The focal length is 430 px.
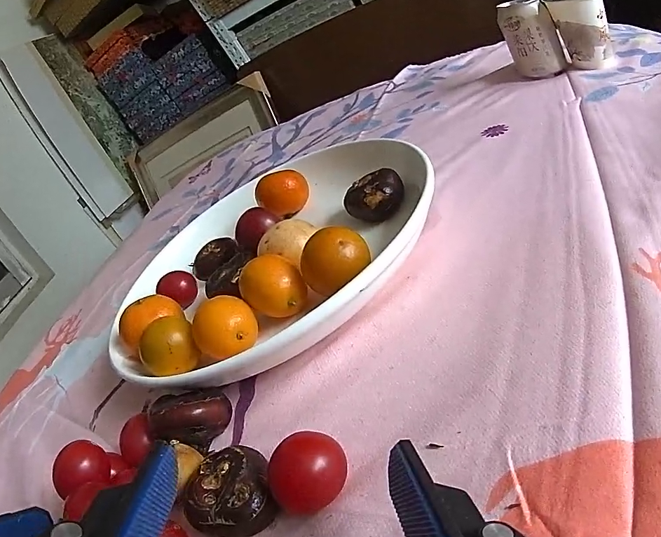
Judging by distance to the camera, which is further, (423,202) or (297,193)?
(297,193)

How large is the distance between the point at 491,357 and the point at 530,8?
0.420 m

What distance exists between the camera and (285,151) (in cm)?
61.1

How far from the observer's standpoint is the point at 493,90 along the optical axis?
0.440m

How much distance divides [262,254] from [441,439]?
162 mm

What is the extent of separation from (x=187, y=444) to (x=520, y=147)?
30.5 centimetres

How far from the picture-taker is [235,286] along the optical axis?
0.268 m

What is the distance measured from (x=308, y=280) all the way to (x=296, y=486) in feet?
0.371

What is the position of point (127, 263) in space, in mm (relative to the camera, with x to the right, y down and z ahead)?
(-269, -14, 535)

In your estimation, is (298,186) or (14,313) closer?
(298,186)

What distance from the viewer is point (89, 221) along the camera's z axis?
4.745 ft

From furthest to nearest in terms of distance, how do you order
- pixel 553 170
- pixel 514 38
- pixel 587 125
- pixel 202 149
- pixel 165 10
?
pixel 165 10 → pixel 202 149 → pixel 514 38 → pixel 587 125 → pixel 553 170

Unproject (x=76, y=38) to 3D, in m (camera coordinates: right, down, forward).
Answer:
(-1.024, -1.041, 1.420)

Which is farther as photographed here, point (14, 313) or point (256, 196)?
point (14, 313)

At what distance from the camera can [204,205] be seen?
0.586 m

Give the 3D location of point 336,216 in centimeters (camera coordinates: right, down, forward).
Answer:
(0.5, -4.0, 33.0)

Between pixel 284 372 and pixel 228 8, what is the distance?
1361 millimetres

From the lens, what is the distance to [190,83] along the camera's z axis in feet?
4.821

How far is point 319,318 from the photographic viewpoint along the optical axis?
0.187 metres

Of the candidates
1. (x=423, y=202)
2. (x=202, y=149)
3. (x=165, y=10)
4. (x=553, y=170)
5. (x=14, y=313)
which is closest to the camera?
(x=423, y=202)

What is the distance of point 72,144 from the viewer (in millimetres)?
1411

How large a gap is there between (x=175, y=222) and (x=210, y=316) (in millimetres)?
405

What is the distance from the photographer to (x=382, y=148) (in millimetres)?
328
